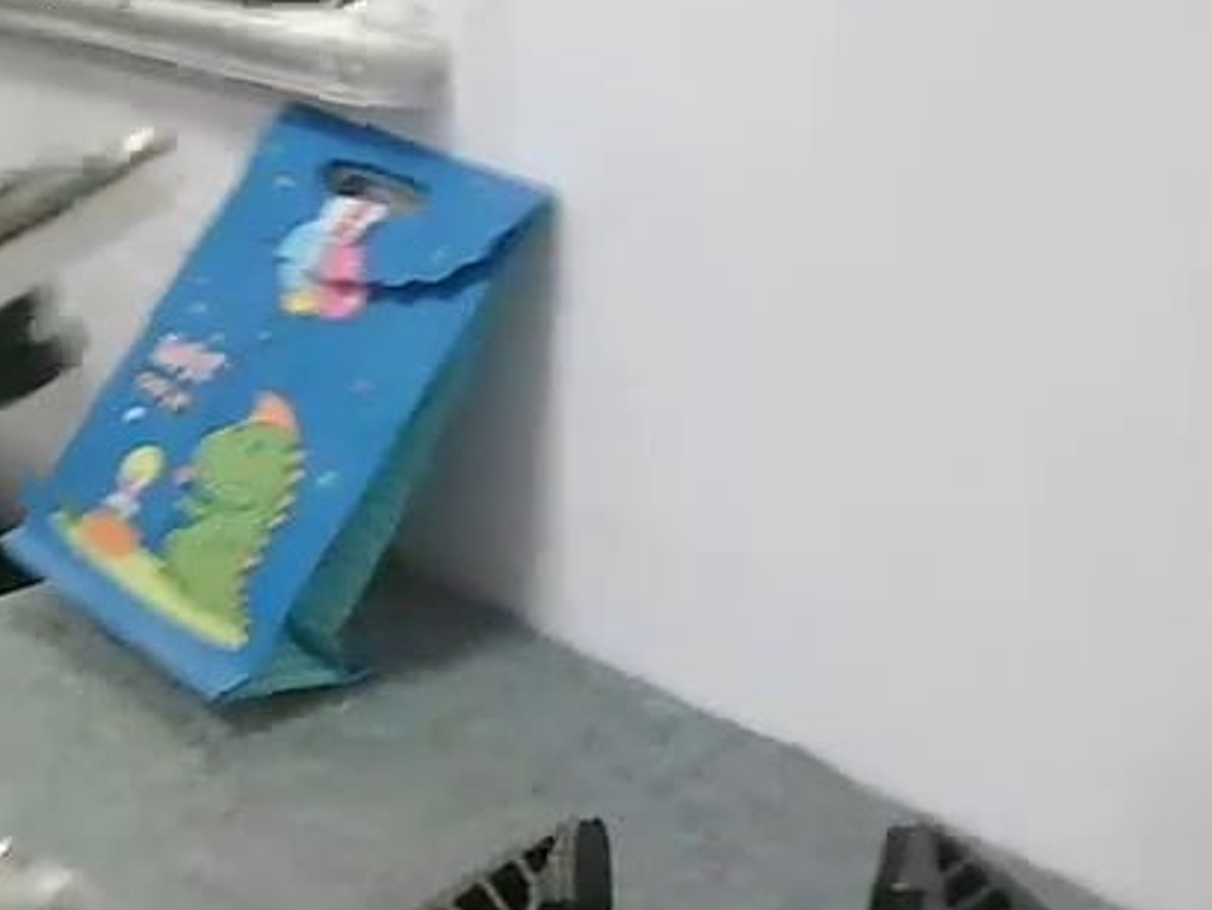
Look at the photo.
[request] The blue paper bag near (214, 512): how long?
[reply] 27.6cm
